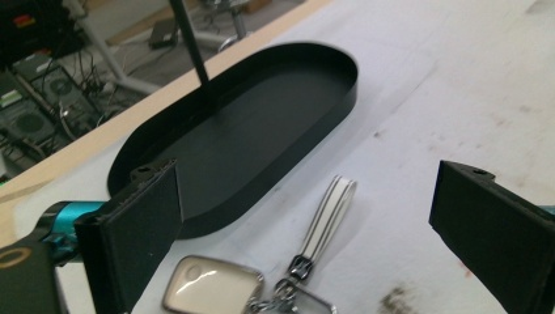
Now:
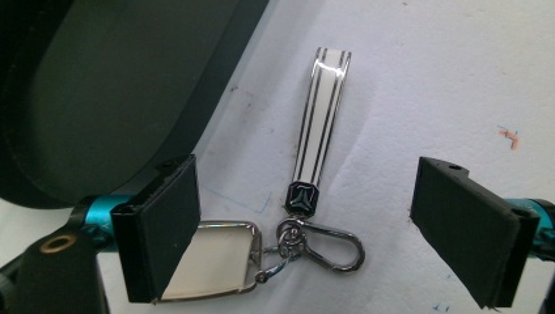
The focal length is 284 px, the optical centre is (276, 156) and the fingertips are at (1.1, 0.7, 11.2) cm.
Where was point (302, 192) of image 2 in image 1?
[302, 263]
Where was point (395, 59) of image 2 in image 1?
[389, 196]
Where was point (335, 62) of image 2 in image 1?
[345, 183]
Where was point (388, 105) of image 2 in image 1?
[378, 224]
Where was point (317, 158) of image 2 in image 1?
[318, 243]
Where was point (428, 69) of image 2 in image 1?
[410, 208]
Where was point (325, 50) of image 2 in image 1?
[340, 177]
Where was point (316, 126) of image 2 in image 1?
[322, 221]
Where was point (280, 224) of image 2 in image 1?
[280, 280]
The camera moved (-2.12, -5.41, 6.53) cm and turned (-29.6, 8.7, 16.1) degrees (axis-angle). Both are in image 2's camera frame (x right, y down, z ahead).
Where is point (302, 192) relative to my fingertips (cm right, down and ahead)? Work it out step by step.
In image 1: (302, 263)
Lens distortion: small
Corrected for the turn = (302, 263) rotated by (29.6, -8.7, -16.1) degrees = (265, 108)
Parallax in y = 108 − 192 = -84 px
Pixels from centre = 108 − 156 = -48 px
Depth = (focal length × move down − pixels from centre × move ahead) ÷ parallax = (284 × (-5.41) − (-48) × 6.53) ÷ (-84) = (-1536.44 − (-313.44)) ÷ (-84) = -1223 ÷ (-84) = 14.6 cm
Right of the camera = (x − centre x) × depth ÷ focal length = (302 − 276) × 14.6 ÷ 284 = 1.3 cm
Down from the camera = (y − centre y) × depth ÷ focal length = (192 − 156) × 14.6 ÷ 284 = 1.9 cm
Offset = (right, down, depth) − fingertips = (1.3, 1.9, 14.6) − (1.1, 0.7, 11.2) = (0.2, 1.2, 3.4) cm
Would the fingertips close on that exact spot? no
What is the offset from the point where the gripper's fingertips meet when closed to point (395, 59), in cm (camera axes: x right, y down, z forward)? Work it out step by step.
In image 1: (389, 196)
Lens distortion: small
Corrected for the turn = (389, 196) rotated by (29.6, -8.7, -16.1) degrees = (334, 18)
Parallax in x = 334 − 395 = -61 px
Pixels from centre = 334 − 276 = 58 px
Depth = (focal length × move right − pixels from centre × move ahead) ÷ parallax = (284 × (-2.12) − 58 × 6.53) ÷ (-61) = (-602.08 − 378.74) ÷ (-61) = -980.82 ÷ (-61) = 16.1 cm
Right of the camera = (x − centre x) × depth ÷ focal length = (395 − 276) × 16.1 ÷ 284 = 6.7 cm
Down from the camera = (y − centre y) × depth ÷ focal length = (59 − 156) × 16.1 ÷ 284 = -5.5 cm
Offset = (right, down, depth) − fingertips = (6.7, -5.5, 16.1) − (1.1, 0.7, 11.2) = (5.6, -6.2, 4.9) cm
Would the fingertips close on that exact spot? no
